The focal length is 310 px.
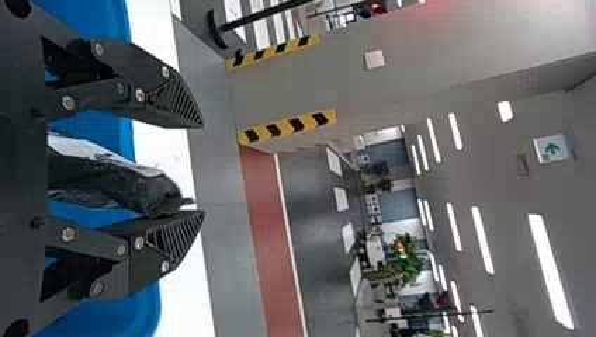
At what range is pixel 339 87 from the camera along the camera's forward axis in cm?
226.2

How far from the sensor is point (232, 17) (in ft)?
9.535

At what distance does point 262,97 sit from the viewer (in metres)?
2.422

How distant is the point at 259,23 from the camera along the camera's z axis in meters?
3.630

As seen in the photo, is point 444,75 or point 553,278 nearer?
point 444,75

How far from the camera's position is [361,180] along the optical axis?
1186.7 centimetres

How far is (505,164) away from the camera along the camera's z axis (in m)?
4.104

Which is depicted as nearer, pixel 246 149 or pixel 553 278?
pixel 246 149

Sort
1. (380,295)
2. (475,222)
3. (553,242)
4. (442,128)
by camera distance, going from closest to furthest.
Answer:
1. (553,242)
2. (475,222)
3. (442,128)
4. (380,295)

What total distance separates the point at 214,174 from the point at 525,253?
4326 mm

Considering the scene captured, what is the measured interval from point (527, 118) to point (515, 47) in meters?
1.697

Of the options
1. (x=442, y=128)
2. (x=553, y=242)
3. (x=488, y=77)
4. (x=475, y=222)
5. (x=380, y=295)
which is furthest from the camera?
(x=380, y=295)

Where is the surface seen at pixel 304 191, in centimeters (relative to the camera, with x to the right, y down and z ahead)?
(2.3, 35.0, 434.8)

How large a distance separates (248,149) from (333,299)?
10.006 feet

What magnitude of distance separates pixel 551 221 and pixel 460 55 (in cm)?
241.7

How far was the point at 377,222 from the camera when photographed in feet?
38.649

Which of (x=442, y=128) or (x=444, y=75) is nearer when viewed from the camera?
(x=444, y=75)

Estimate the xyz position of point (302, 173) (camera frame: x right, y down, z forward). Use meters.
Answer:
(0.003, 0.093, 4.482)

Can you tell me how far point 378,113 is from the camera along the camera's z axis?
234.5cm

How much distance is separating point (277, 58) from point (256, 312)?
1.945 m

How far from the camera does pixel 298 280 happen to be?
335.7cm

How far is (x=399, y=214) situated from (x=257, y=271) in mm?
10188

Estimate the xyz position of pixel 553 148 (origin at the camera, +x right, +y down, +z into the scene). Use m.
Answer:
(2.202, -0.167, 2.659)
